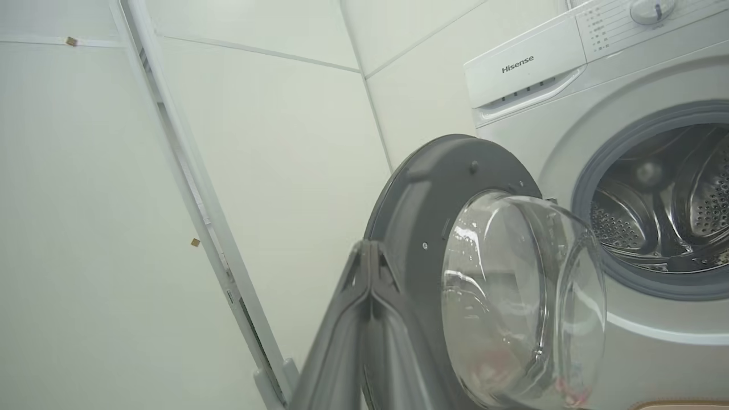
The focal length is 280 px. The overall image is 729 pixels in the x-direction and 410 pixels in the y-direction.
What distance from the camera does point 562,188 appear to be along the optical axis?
1.698 ft

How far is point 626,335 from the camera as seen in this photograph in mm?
521
